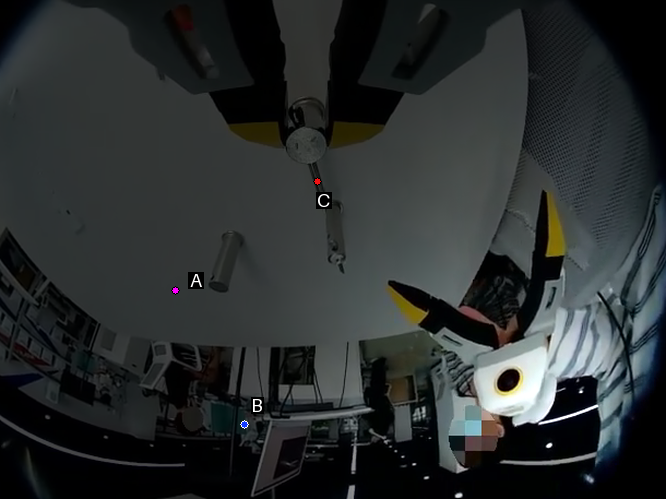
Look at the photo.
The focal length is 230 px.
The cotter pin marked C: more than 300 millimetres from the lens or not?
No
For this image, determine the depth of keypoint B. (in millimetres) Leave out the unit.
1363
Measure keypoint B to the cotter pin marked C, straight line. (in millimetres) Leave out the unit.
1996
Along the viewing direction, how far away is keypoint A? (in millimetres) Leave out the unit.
318
